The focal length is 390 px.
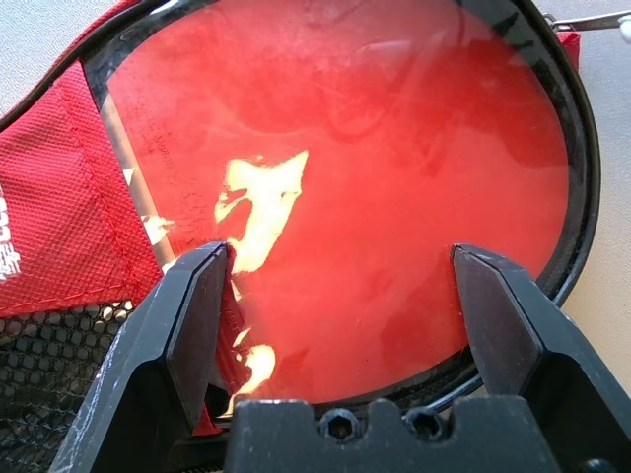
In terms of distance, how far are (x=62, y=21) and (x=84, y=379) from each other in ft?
0.40

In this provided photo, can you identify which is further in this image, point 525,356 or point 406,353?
point 406,353

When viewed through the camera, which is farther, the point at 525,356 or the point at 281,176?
the point at 281,176

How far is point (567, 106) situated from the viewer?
126 mm

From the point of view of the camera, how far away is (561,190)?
12.3 cm

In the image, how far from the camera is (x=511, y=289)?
3.41 inches

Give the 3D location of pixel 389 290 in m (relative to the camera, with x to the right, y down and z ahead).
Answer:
(0.024, 0.016, 0.115)

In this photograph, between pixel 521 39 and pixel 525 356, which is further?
pixel 521 39

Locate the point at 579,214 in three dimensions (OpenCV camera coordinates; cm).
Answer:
(8.5, -0.7, 12.1)

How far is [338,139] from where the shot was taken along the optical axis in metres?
0.12

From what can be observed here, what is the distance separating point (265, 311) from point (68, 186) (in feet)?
0.22

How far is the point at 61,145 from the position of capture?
115 millimetres

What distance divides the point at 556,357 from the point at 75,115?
139 mm

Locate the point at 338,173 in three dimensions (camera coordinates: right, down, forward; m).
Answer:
(0.009, -0.020, 0.121)

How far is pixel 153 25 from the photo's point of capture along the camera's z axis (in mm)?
123

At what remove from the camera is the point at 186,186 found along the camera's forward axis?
0.11 m

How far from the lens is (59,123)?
11.7 cm

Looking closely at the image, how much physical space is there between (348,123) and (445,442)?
97mm

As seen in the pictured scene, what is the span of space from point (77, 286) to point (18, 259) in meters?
0.02

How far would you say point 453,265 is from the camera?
0.12m

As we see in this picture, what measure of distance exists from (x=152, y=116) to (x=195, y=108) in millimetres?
13
